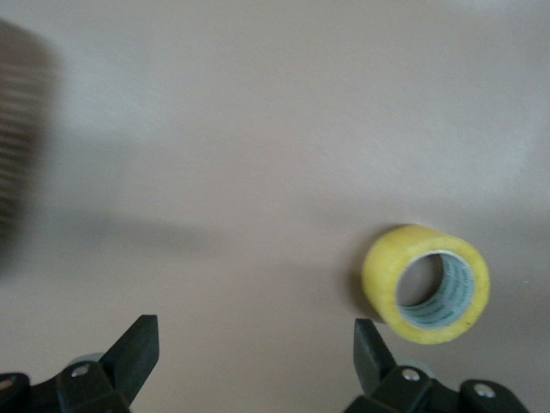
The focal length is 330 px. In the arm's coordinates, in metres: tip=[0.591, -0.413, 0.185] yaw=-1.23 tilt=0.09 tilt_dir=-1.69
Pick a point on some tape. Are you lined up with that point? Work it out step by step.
Tape: at (434, 322)
Spot straight below the gripper: (253, 248)
Error right in the image ≈ 0.181 m
Error up in the image ≈ -0.077 m
Image right, in the arm's axes = (cos(yaw), sin(yaw)) = (cos(-1.23), sin(-1.23)) = (0.334, -0.942)
Image up, in the arm's axes = (-sin(yaw), cos(yaw)) = (0.942, 0.334)
Move = error right × image right + error up × image up = 0.181 × (0.334, -0.942) + (-0.077) × (0.942, 0.334) = (-0.012, -0.196) m
Goal = tip + move = (0.591, -0.413) + (-0.012, -0.196) = (0.579, -0.609) m
Length of the move = √((-0.012)² + (-0.196)²) = 0.196 m
Lined up (within 0.02 m)? 0.196 ≥ 0.02, so no
